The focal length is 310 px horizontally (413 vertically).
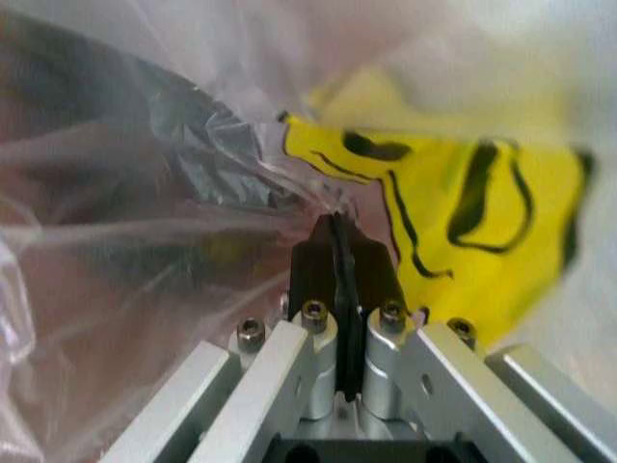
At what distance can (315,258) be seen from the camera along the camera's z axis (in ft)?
0.377
